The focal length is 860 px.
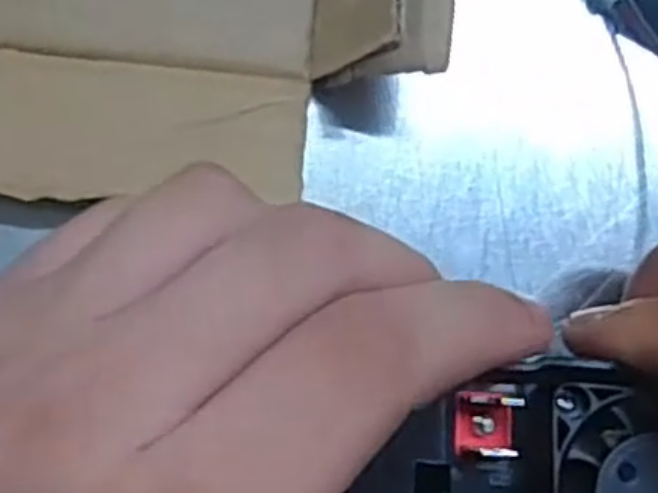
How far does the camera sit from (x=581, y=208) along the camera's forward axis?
206 mm

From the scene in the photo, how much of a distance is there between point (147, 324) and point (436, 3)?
90 millimetres

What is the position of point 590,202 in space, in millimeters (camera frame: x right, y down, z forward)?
(57, -10, 206)

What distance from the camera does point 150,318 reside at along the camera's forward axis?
0.461 feet

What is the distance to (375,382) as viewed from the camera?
13.3 cm

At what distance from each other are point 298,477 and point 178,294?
35 millimetres

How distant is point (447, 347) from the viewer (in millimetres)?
141

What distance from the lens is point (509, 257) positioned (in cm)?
20.3

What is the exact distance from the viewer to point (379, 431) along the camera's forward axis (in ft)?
0.437

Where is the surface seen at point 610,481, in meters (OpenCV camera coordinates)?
(0.049, 0.042, 0.168)

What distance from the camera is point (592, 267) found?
0.673 feet

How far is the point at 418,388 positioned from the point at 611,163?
0.098 m

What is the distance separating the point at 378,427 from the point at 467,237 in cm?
7.8

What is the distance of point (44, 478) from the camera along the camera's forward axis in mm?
126

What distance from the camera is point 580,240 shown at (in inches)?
8.09

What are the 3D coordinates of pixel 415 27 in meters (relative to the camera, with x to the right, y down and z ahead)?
(0.017, -0.045, 0.180)

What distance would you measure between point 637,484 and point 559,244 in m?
0.057

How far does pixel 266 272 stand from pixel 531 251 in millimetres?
82
